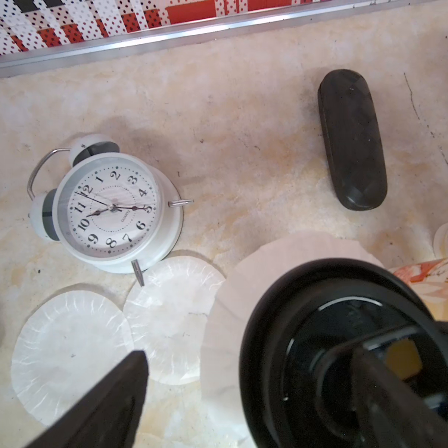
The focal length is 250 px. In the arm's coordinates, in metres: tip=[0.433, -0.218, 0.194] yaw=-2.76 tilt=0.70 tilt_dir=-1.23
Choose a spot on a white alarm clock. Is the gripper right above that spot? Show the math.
White alarm clock: at (114, 211)
Where the gripper would land: (247, 362)
Error right in the image ≈ -0.125 m
Error up in the image ≈ 0.092 m
Image right, in the arm's axes = (cos(yaw), sin(yaw)) = (cos(-2.76), sin(-2.76)) = (-0.928, -0.372)
Image up, in the arm's axes = (-sin(yaw), cos(yaw)) = (0.372, -0.928)
Move = error right × image right + error up × image up = -0.125 × (-0.928, -0.372) + 0.092 × (0.372, -0.928) = (0.150, -0.039) m
Goal = tip + move = (0.433, -0.218) + (0.150, -0.039) = (0.583, -0.257) m
Distance to move = √(0.150² + (-0.039)²) = 0.155 m
Lined up (within 0.02 m)? 0.155 ≥ 0.02, so no
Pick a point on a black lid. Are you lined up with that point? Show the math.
Black lid: at (304, 306)
Where the gripper would land: (247, 362)
Error right in the image ≈ 0.022 m
Error up in the image ≈ 0.019 m
Image right, in the arm's axes = (cos(yaw), sin(yaw)) = (cos(-2.76), sin(-2.76)) = (-0.928, -0.372)
Image up, in the arm's axes = (-sin(yaw), cos(yaw)) = (0.372, -0.928)
Move = error right × image right + error up × image up = 0.022 × (-0.928, -0.372) + 0.019 × (0.372, -0.928) = (-0.013, -0.026) m
Goal = tip + move = (0.433, -0.218) + (-0.013, -0.026) = (0.420, -0.244) m
Distance to move = √((-0.013)² + (-0.026)²) = 0.029 m
Lined up (within 0.02 m)? 0.029 ≥ 0.02, so no
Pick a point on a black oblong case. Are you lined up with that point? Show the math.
Black oblong case: at (350, 139)
Where the gripper would land: (247, 362)
Error right in the image ≈ 0.119 m
Error up in the image ≈ 0.174 m
Image right, in the arm's axes = (cos(yaw), sin(yaw)) = (cos(-2.76), sin(-2.76)) = (-0.928, -0.372)
Image up, in the arm's axes = (-sin(yaw), cos(yaw)) = (0.372, -0.928)
Move = error right × image right + error up × image up = 0.119 × (-0.928, -0.372) + 0.174 × (0.372, -0.928) = (-0.046, -0.206) m
Goal = tip + move = (0.433, -0.218) + (-0.046, -0.206) = (0.387, -0.424) m
Distance to move = √((-0.046)² + (-0.206)²) = 0.211 m
Lined up (within 0.02 m)? 0.211 ≥ 0.02, so no
